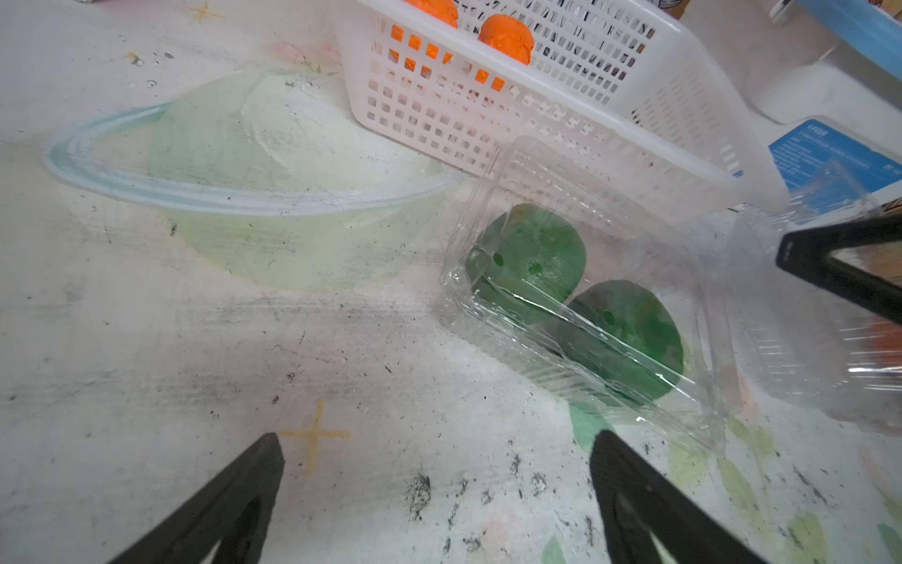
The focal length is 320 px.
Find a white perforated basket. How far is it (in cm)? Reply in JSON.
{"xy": [625, 95], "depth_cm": 36.9}
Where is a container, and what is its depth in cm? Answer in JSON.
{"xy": [521, 245], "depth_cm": 18.6}
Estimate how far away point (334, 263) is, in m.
0.195
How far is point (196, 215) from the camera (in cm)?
18.1
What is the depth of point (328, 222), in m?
0.207
